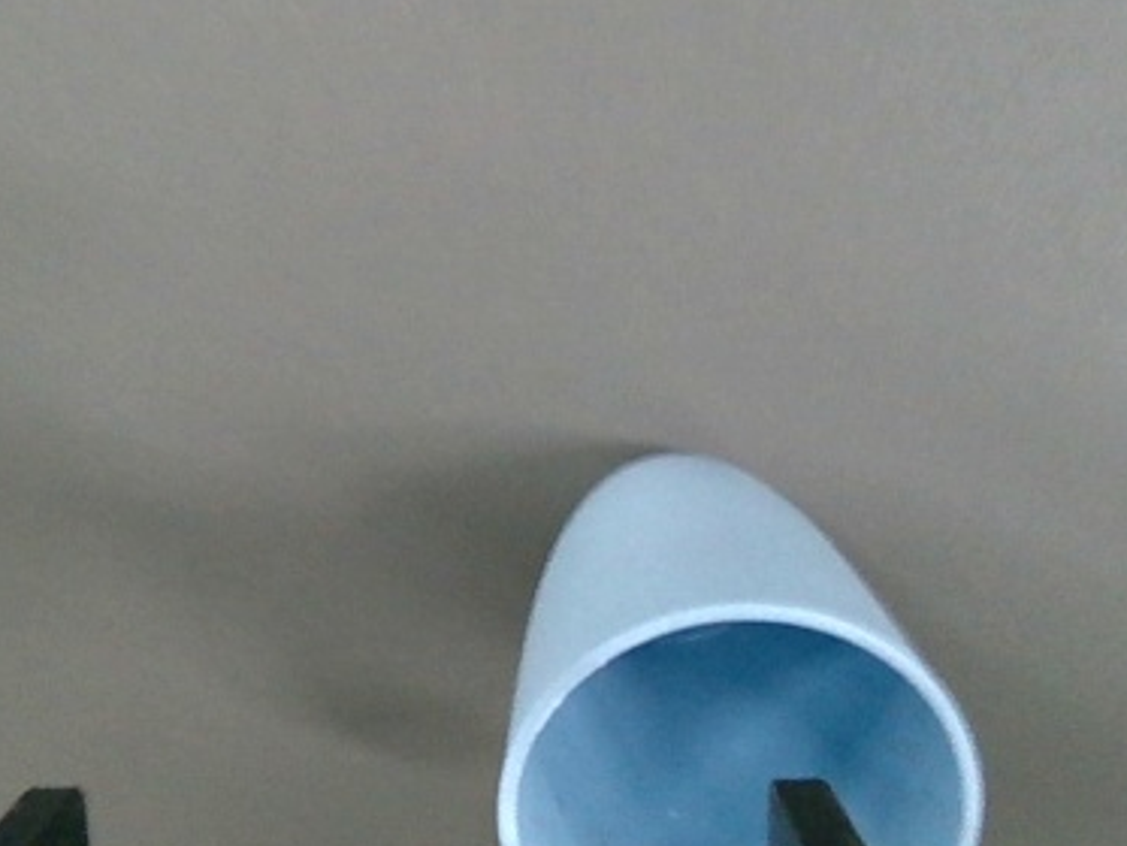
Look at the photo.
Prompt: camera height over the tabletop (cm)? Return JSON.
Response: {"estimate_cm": 27.3}

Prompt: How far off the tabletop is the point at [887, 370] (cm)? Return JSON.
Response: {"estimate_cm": 0.0}

